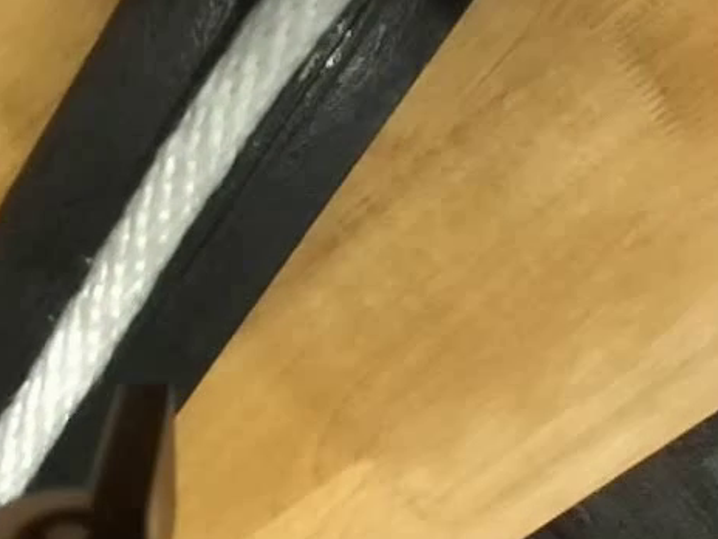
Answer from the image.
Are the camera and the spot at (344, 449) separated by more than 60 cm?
Nope.

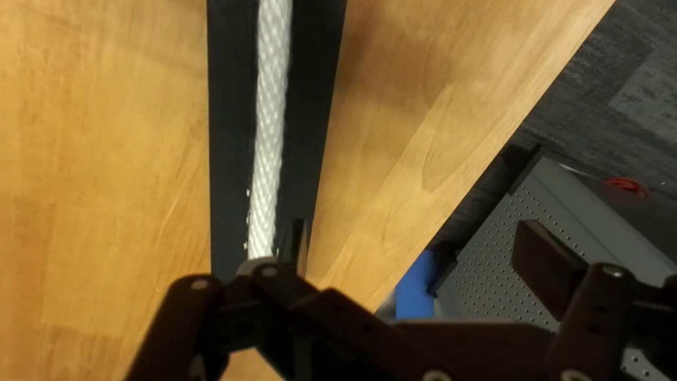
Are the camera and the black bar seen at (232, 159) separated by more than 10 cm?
Yep.

